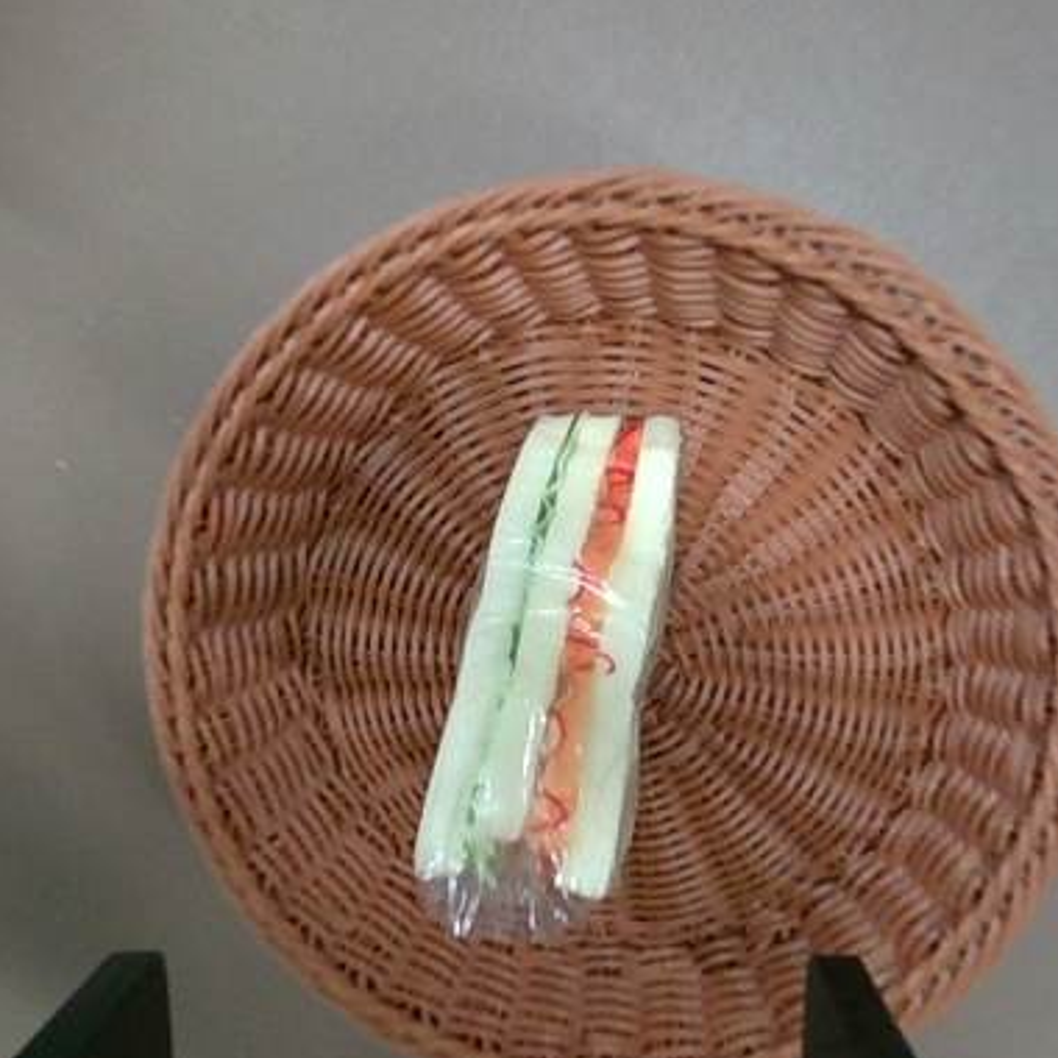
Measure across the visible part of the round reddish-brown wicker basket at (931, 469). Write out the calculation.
Actual size ≈ 28.5 cm
Edge pixels: (220, 875), (1037, 408)
Apparent size = sqrt((1037 - 220)^2 + (875 - 408)^2) = 941 px
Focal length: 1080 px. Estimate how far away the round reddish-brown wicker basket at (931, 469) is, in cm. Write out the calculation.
Depth = focal length * actual size / apparent size = 1080 * 28.5 / 941 = 32.7 cm
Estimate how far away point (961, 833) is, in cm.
33.9
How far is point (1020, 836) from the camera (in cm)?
31.5
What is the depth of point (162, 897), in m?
0.422
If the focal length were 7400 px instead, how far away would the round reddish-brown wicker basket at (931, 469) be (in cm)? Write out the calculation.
Depth = focal length * actual size / apparent size = 7400 * 28.5 / 941 = 224.1 cm
